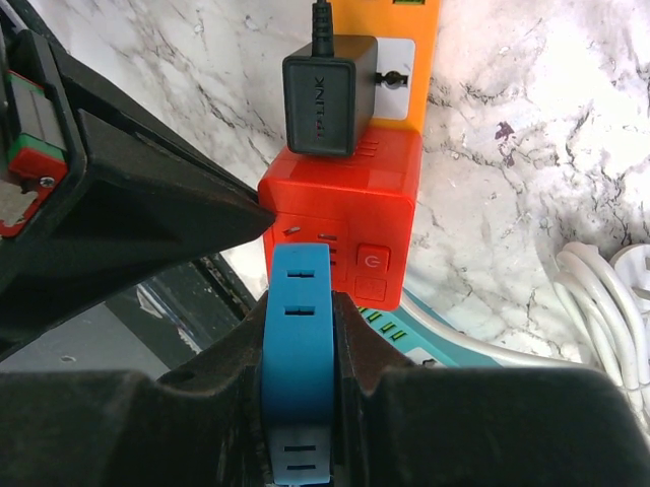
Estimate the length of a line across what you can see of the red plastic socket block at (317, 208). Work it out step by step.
Actual span: about 5.7 cm
Endpoints: (260, 200), (412, 222)
Apparent span = sqrt((412 - 260)^2 + (222 - 200)^2) = 154 px
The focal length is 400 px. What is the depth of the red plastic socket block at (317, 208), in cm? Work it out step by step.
Depth = focal length * actual span / apparent span = 400 * 5.7 / 154 = 14.8 cm
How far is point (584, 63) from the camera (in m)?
0.179
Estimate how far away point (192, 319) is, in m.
0.358
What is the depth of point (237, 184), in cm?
14.6
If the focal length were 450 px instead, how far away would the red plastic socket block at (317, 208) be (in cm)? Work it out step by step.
Depth = focal length * actual span / apparent span = 450 * 5.7 / 154 = 16.7 cm
